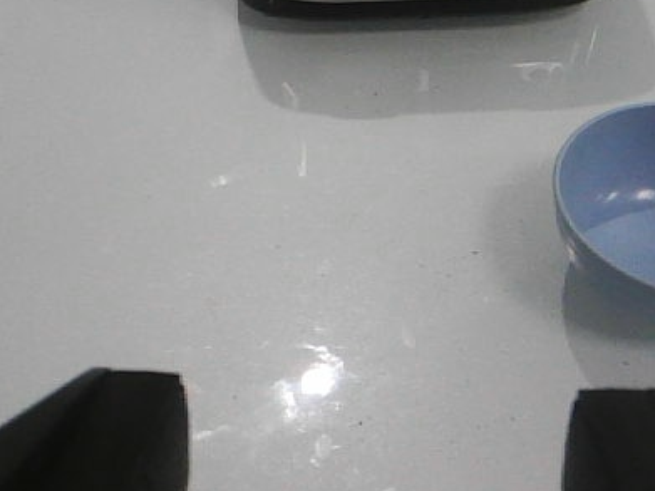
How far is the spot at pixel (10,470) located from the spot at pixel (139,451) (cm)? 1.5 cm
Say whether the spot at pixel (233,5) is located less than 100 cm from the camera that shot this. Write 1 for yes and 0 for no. 1
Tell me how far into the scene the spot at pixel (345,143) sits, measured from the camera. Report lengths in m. 0.515 m
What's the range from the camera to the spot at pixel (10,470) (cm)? 8.6 cm
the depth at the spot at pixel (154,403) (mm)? 106 mm
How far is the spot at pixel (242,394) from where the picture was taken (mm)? 400 mm
